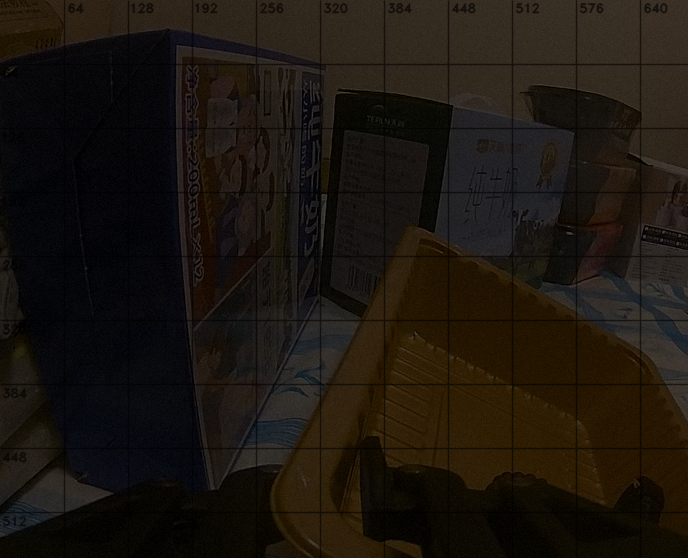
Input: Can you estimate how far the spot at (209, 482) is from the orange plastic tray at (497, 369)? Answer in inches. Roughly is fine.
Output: 8 inches
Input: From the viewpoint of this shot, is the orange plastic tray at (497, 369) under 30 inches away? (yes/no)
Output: yes
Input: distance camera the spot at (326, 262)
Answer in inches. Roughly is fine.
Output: 18 inches
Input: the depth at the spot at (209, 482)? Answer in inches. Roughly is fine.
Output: 9 inches
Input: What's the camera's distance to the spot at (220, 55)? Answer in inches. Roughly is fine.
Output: 7 inches
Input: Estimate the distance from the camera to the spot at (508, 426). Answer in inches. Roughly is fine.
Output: 11 inches
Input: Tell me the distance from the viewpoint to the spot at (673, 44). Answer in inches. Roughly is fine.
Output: 40 inches
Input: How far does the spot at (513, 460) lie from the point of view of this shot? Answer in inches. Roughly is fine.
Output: 10 inches
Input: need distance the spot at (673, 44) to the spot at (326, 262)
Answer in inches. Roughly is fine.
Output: 50 inches
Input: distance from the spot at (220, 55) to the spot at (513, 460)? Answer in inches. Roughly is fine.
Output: 10 inches
